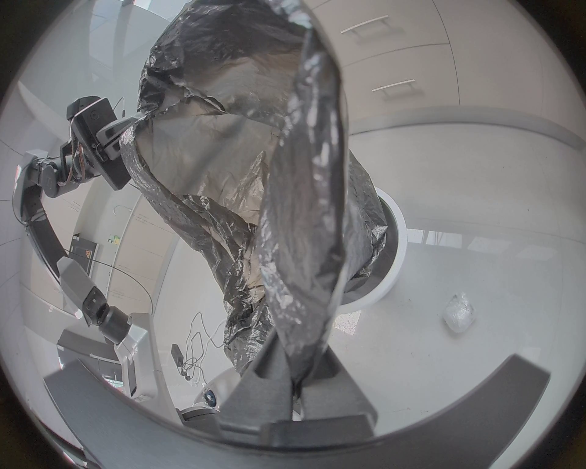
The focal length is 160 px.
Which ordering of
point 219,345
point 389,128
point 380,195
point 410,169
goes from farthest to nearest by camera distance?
point 219,345 > point 389,128 > point 410,169 > point 380,195

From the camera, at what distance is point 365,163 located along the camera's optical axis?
0.576 meters

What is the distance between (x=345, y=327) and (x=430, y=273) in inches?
10.54

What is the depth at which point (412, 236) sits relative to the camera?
374 mm

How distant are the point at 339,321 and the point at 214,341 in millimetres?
721

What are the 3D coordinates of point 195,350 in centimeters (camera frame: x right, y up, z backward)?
(-62.8, -74.9, -77.7)

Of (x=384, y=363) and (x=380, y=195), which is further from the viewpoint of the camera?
(x=384, y=363)

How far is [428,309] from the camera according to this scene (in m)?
0.283

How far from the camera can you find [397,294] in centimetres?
34.4

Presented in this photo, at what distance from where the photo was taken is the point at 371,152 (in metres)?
0.579

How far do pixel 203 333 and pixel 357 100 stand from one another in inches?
55.63

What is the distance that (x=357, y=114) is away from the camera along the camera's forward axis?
52.2 centimetres

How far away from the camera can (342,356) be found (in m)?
0.356

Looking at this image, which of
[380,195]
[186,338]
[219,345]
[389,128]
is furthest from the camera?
[186,338]

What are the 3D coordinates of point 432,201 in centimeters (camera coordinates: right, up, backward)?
(41.2, 9.8, -36.7)

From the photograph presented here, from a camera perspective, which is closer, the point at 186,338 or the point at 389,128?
the point at 389,128

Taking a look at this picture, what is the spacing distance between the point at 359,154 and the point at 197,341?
1393mm

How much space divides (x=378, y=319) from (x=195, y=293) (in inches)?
48.46

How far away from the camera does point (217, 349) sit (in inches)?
26.44

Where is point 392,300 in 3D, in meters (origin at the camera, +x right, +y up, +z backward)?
(0.257, -0.170, -0.347)

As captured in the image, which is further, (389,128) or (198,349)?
(198,349)

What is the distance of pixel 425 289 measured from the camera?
30.5 cm

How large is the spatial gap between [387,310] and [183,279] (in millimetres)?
1580
